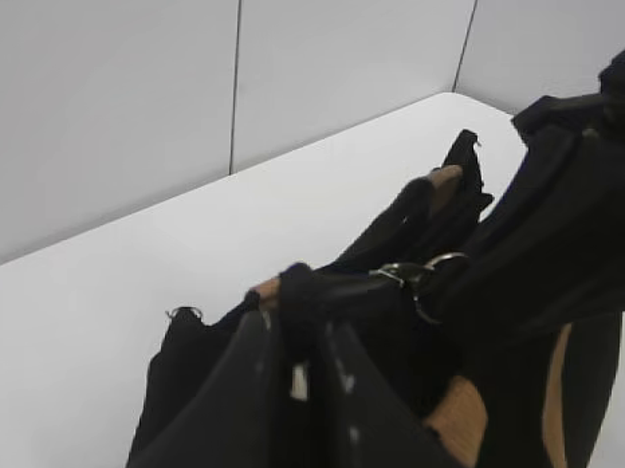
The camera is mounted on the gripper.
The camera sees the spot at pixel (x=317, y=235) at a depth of 59.7 cm.
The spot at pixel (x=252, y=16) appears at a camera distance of 58.2 cm.
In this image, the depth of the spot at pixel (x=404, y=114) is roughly 81.7 cm.
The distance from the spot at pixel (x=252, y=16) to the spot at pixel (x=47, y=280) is 28.8 cm.
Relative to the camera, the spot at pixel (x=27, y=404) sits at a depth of 42.9 cm.
